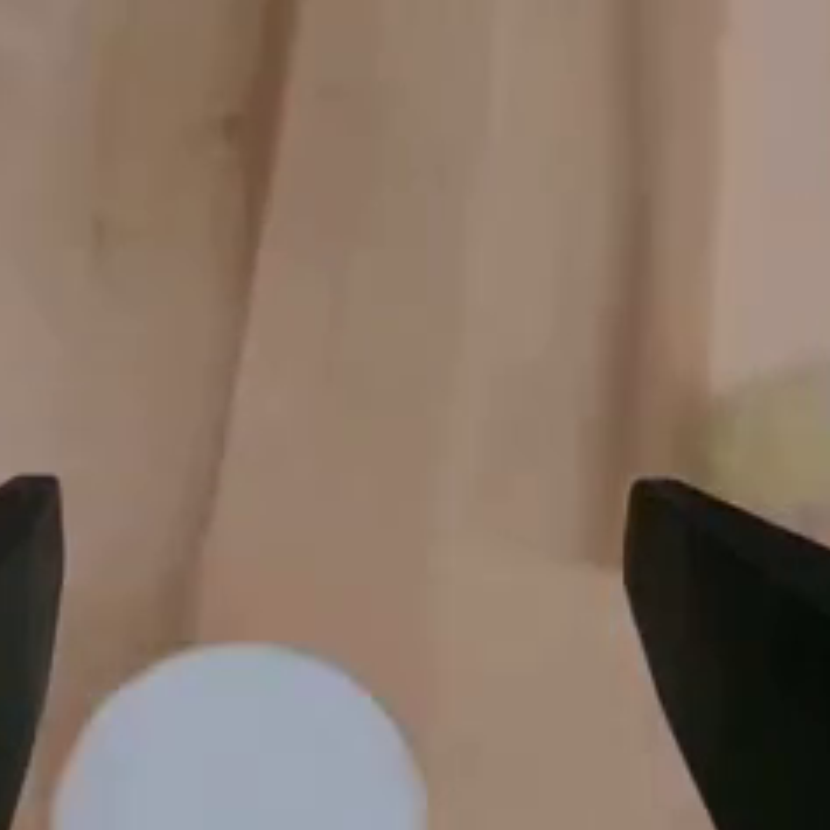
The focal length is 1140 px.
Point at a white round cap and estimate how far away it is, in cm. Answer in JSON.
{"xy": [239, 793], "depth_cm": 14.3}
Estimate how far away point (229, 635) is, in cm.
21.1
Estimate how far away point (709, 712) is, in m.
0.09
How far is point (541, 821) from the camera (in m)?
0.21
